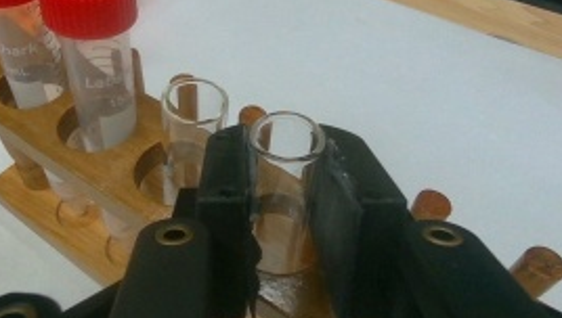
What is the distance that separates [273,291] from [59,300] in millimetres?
130

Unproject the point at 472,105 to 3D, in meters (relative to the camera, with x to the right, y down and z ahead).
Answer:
(0.109, -0.031, 0.272)

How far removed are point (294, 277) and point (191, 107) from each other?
0.039m

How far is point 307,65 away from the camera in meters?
0.285

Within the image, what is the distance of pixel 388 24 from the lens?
0.320 meters

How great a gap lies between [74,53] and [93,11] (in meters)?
0.013

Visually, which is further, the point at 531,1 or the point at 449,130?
the point at 531,1

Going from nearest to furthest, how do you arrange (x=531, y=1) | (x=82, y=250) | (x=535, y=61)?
(x=82, y=250) < (x=535, y=61) < (x=531, y=1)

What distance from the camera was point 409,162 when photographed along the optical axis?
0.240 m

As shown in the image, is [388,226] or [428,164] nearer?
[388,226]

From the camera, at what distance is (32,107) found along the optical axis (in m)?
0.128

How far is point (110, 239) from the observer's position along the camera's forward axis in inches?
7.05

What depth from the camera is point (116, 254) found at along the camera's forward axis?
176mm

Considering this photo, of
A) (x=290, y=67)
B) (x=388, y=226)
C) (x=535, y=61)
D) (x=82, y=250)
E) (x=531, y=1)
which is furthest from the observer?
(x=531, y=1)

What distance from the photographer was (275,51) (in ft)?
0.959

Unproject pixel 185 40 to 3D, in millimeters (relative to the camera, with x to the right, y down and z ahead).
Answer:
(-63, -78, 294)

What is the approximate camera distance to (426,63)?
29.4cm

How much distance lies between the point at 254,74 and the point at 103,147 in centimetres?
16.6

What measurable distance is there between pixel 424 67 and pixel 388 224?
23.7cm

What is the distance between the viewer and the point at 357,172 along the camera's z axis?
8.3 cm

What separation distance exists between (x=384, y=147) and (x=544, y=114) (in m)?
0.100

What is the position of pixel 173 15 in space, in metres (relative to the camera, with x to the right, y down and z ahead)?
(-0.076, -0.101, 0.311)
